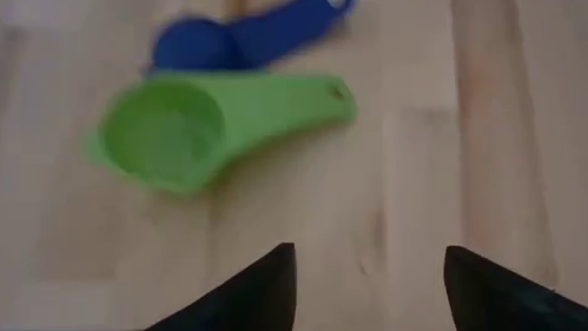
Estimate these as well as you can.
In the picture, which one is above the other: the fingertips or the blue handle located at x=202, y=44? In the picture, the blue handle located at x=202, y=44 is above the fingertips.
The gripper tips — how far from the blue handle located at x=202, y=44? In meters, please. About 0.166 meters from the blue handle located at x=202, y=44.
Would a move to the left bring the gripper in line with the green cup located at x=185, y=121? Yep.
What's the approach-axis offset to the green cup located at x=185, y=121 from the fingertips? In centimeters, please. About 9.0 centimeters, forward only.
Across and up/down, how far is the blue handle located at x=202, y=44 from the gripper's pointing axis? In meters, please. In the gripper's frame, pointing the fingers straight at the blue handle located at x=202, y=44 calls for a shift of 0.088 meters to the left and 0.065 meters up.
